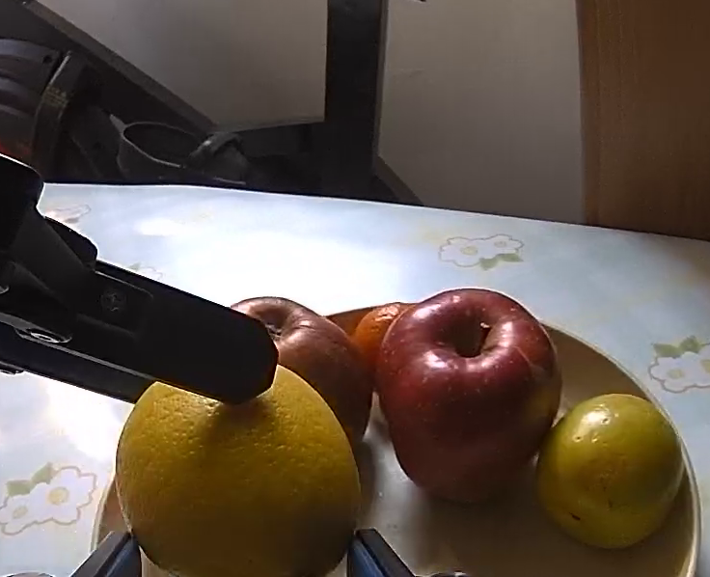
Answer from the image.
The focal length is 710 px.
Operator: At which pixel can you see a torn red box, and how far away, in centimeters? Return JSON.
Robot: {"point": null, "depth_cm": null}
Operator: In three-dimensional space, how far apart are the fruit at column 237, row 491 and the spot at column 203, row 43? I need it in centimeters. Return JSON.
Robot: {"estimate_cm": 109.1}
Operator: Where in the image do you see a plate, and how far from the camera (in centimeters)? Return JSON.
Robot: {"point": [676, 551], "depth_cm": 18.6}
